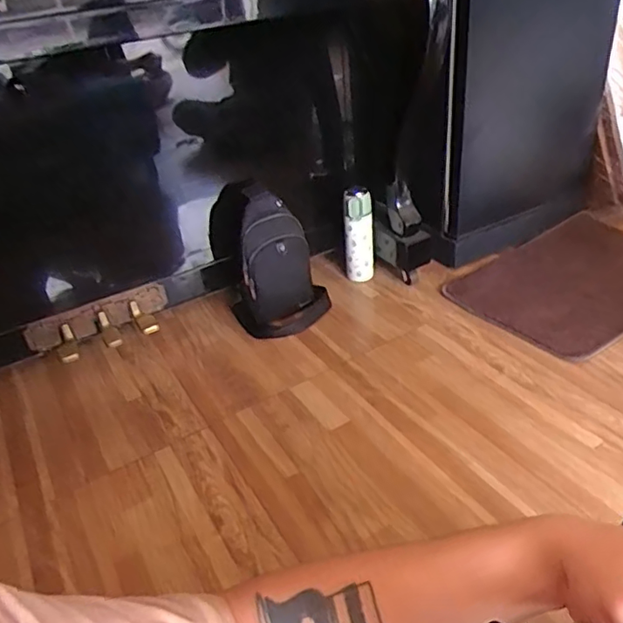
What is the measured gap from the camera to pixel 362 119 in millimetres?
1431

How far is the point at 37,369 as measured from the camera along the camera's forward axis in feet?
4.044

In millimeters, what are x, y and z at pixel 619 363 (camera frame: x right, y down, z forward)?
(586, 99, 1064)

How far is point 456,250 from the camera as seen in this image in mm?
1414

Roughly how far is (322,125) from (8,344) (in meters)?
0.938

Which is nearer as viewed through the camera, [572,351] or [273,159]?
[572,351]

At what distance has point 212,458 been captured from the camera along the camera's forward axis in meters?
1.001

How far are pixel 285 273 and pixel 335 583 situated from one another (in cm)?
95.7

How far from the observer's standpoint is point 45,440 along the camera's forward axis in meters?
1.123

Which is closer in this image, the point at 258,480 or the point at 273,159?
the point at 258,480

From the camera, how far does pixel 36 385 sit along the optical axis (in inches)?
47.81

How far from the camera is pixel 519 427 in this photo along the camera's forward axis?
3.183ft

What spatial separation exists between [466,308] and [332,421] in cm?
44.8

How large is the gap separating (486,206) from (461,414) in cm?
60.3

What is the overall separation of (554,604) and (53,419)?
3.520ft

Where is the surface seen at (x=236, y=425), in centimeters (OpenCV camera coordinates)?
(-14.2, 21.4, 105.1)

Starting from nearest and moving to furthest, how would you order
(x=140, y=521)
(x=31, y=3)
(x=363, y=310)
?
1. (x=31, y=3)
2. (x=140, y=521)
3. (x=363, y=310)

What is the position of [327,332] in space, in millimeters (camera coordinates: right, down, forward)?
(37, 46, 1267)

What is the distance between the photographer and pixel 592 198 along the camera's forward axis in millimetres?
1485

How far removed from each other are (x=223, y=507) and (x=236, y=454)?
0.417 feet

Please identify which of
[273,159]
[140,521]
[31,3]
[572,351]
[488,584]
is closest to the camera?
[488,584]

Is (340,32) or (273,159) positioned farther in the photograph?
(273,159)

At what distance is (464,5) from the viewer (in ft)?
3.486
